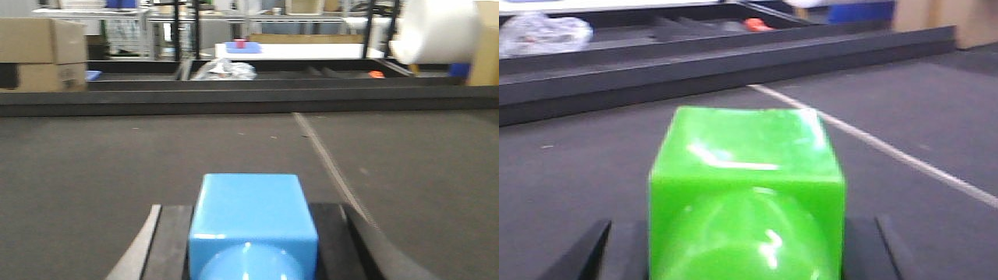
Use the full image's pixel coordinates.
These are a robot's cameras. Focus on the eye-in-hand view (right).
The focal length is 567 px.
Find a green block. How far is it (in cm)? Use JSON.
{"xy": [746, 177], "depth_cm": 10.3}
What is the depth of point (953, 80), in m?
1.271
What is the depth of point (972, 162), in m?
0.940
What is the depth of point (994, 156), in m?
0.972
